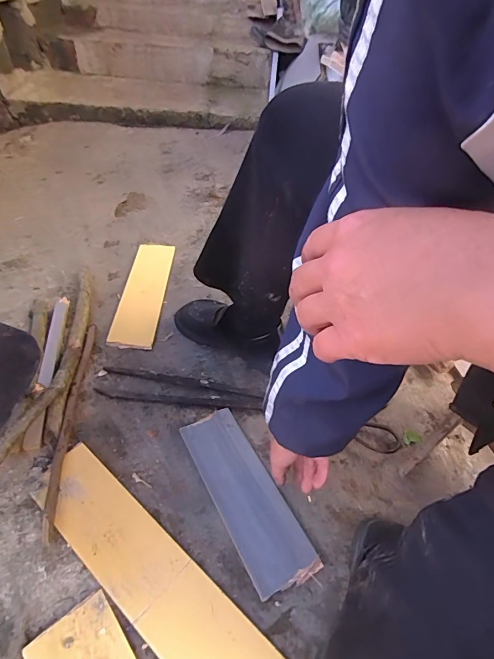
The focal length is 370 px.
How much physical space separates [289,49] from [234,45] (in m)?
0.29

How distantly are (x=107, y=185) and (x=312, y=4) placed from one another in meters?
0.80

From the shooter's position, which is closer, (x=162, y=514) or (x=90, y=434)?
(x=162, y=514)

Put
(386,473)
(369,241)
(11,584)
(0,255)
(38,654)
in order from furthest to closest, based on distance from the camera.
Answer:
(0,255) → (386,473) → (11,584) → (38,654) → (369,241)

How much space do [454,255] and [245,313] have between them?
1.550 ft

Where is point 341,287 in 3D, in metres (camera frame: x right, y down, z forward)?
(0.046, -0.021, 0.179)

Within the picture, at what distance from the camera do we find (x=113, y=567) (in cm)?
43.9

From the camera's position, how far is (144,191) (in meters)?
1.10

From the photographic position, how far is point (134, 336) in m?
0.71

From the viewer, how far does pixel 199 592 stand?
438 millimetres

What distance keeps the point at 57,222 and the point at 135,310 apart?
417mm

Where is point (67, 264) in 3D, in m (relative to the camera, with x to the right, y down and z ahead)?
(-0.412, -0.148, 0.849)

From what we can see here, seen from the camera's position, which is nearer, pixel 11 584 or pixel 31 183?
pixel 11 584

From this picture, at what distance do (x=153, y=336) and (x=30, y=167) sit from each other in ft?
2.90

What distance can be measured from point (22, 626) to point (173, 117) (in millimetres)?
1534

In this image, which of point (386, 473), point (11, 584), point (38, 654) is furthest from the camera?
point (386, 473)

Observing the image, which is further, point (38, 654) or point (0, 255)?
point (0, 255)

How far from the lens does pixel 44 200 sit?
1.07 meters

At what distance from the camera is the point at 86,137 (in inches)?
54.01

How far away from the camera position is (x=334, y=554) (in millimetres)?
483

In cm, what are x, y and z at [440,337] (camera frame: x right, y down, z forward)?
(7.6, 0.3, 14.6)

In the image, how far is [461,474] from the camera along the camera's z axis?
569 millimetres

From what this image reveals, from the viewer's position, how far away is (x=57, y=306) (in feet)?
2.38
